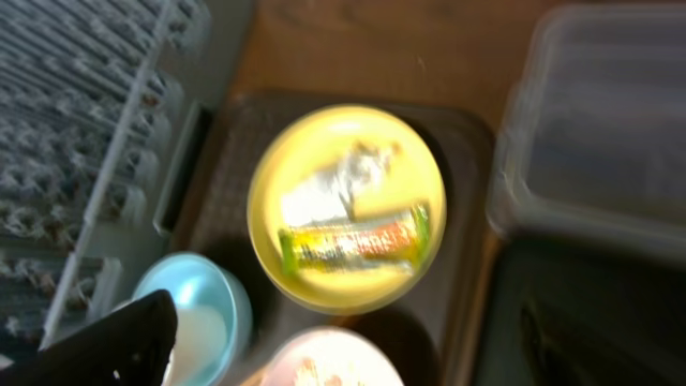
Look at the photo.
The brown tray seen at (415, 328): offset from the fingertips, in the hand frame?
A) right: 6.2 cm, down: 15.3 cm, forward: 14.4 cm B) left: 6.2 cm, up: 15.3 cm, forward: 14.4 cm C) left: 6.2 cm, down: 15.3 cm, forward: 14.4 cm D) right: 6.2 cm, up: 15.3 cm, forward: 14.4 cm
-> A
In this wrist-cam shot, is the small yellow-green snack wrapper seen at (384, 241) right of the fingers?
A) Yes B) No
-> A
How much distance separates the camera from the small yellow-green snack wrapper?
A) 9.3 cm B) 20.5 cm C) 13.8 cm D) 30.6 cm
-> D
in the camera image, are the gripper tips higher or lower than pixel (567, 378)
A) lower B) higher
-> B
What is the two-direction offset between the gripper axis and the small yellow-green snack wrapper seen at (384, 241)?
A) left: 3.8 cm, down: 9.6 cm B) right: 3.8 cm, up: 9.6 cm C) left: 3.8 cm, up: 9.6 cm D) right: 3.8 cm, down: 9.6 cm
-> D
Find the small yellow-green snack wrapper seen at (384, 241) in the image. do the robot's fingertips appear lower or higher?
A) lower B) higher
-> A
